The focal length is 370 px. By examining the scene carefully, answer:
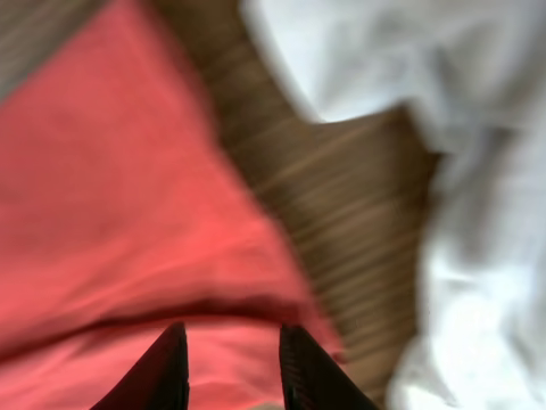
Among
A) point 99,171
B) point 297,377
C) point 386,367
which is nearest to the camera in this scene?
point 297,377

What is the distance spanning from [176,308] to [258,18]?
0.12 m

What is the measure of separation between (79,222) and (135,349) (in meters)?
0.07

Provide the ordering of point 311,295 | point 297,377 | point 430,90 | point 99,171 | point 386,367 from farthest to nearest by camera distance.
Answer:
point 386,367 > point 311,295 > point 99,171 > point 430,90 > point 297,377

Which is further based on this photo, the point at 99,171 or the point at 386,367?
the point at 386,367

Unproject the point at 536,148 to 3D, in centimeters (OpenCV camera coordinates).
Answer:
(7.2, -1.5, 10.6)

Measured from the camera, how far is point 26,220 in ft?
0.48

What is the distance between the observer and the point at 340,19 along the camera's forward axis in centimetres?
11.9

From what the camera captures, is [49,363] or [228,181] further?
[49,363]

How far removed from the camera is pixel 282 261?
0.16 metres

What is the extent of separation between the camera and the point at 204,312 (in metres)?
0.17

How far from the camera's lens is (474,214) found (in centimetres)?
13.1

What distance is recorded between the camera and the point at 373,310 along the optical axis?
17.3 cm

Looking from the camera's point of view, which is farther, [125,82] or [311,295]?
[311,295]

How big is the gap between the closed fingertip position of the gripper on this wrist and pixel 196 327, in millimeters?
85

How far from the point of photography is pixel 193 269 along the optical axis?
15.9 cm

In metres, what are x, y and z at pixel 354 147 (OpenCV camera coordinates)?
(0.030, -0.022, 0.141)

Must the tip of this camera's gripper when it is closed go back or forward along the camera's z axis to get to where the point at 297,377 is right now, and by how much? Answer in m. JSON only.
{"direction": "back", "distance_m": 0.021}

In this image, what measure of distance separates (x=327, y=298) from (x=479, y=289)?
60 mm

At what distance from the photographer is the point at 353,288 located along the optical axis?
0.17 meters

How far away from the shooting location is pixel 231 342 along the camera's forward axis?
0.18 m

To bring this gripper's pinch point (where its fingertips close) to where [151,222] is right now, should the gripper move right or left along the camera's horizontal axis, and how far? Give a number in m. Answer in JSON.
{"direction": "left", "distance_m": 0.042}

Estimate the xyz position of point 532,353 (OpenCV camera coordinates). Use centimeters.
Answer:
(11.5, 6.6, 17.3)

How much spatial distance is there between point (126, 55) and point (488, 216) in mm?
133

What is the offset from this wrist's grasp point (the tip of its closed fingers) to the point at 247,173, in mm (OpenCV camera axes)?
(-2, -47, 49)

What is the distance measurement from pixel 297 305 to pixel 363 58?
106 millimetres

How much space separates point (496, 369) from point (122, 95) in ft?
0.62
